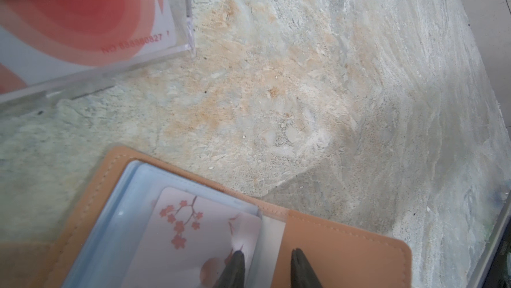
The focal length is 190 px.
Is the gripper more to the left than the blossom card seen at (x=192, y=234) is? no
